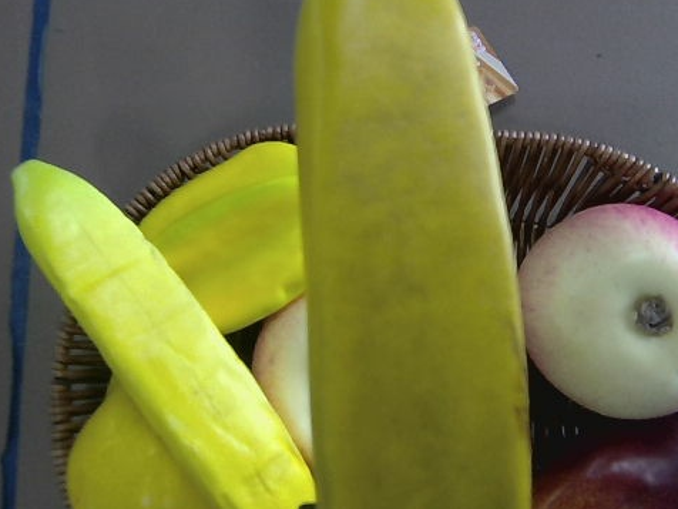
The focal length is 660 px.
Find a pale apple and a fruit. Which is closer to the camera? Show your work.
Pale apple: pixel (634, 314), depth ≈ 23.5 cm
Fruit: pixel (419, 387), depth ≈ 8.2 cm
Depths: 8.2 < 23.5
Closer: fruit
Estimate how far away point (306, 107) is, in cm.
9.3
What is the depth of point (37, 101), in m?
0.35
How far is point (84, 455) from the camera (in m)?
0.24
